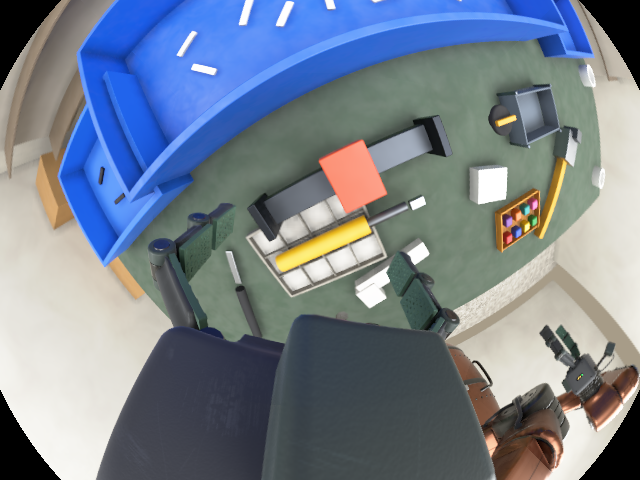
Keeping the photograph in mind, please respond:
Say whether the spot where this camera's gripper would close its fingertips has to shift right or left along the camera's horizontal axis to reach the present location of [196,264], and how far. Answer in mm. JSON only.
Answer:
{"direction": "left", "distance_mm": 69}

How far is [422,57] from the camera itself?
267 millimetres

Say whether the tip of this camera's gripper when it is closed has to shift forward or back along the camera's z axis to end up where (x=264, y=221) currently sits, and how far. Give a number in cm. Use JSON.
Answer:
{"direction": "forward", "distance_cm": 16.6}

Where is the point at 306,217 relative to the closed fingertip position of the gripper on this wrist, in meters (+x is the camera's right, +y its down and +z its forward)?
(-0.023, -0.045, 0.242)

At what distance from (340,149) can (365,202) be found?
0.09m

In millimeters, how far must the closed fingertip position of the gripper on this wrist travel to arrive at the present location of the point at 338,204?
243

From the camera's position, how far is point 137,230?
36.6 cm

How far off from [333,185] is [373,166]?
0.06 metres

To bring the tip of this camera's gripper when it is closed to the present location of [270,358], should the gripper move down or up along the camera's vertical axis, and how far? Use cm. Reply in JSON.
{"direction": "down", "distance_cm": 2.7}

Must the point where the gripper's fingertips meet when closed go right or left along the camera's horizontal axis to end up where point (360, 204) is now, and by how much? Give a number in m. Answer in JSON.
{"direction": "right", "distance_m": 0.064}

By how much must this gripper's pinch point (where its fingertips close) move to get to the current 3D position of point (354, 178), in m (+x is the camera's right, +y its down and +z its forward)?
(0.053, -0.089, 0.122)

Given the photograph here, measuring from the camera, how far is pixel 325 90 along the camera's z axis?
31.1 centimetres

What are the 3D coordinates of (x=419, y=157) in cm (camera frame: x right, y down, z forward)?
(19.3, -16.0, 36.1)

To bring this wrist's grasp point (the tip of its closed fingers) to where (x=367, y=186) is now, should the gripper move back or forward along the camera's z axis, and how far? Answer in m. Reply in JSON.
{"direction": "forward", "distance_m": 0.127}

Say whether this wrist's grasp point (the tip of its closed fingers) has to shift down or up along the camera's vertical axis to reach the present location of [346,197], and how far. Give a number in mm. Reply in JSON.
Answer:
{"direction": "up", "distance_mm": 63}

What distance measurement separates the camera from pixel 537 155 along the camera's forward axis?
32.5 cm

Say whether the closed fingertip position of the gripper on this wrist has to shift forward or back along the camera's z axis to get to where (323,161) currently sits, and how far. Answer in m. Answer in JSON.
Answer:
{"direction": "forward", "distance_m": 0.111}

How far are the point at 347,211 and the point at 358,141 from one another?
105 millimetres

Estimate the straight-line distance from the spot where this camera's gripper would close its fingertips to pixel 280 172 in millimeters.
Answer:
253

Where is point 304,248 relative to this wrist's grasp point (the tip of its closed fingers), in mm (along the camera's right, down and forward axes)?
(-26, 15, 224)
